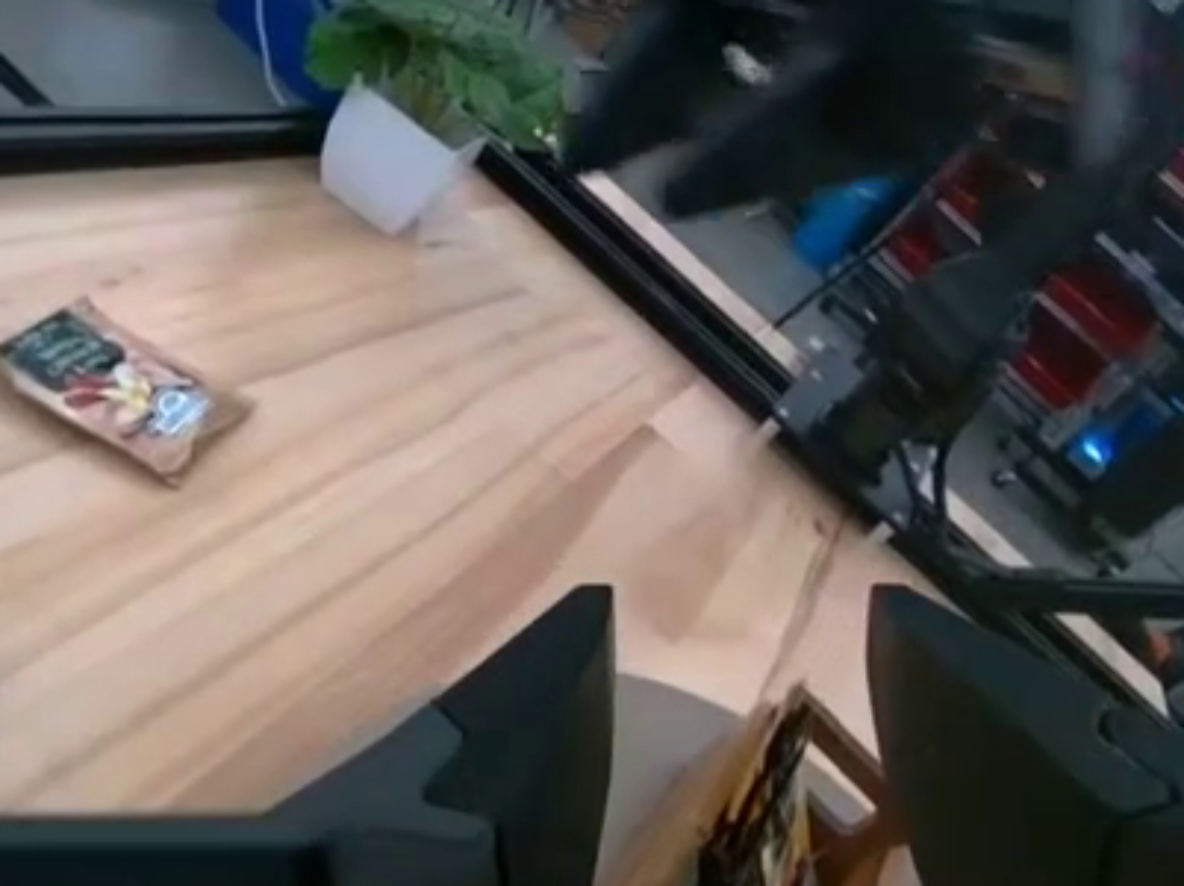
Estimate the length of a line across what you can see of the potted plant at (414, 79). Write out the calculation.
Real span ≈ 11.6 cm
Opposite edges: (327, 132), (511, 21)
Apparent span = sqrt((511 - 327)^2 + (132 - 21)^2) = 215 px
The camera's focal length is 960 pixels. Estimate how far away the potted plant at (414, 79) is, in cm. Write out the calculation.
Distance from the camera = focal length * real span / apparent span = 960 * 11.6 / 215 = 51.8 cm
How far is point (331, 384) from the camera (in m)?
0.427
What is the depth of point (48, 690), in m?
0.262
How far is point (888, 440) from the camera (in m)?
0.667
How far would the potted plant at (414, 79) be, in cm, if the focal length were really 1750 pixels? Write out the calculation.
Distance from the camera = focal length * real span / apparent span = 1750 * 11.6 / 215 = 94.4 cm
